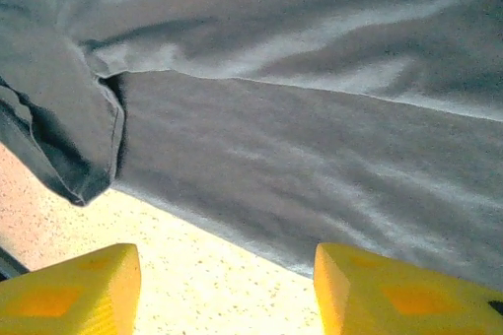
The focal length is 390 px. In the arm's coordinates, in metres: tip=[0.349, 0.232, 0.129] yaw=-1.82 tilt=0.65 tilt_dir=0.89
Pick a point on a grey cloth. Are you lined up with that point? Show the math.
Grey cloth: at (312, 45)
Where the gripper would land if lowered vertically: (362, 149)
Error right in the picture ≈ -0.026 m
Error up in the picture ≈ 0.049 m
Picture right, in the arm's axes = (cos(yaw), sin(yaw)) = (cos(-1.82), sin(-1.82)) = (-0.247, -0.969)
Picture up, in the arm's axes = (-sin(yaw), cos(yaw)) = (0.969, -0.247)
Move = error right · picture right + error up · picture up = -0.026 · (-0.247, -0.969) + 0.049 · (0.969, -0.247) = (0.054, 0.013) m
Target = tip + move = (0.349, 0.232) + (0.054, 0.013) = (0.403, 0.245) m
Length of the move = √(0.054² + 0.013²) = 0.056 m
Lined up (within 0.02 m)? 0.056 ≥ 0.02, so no
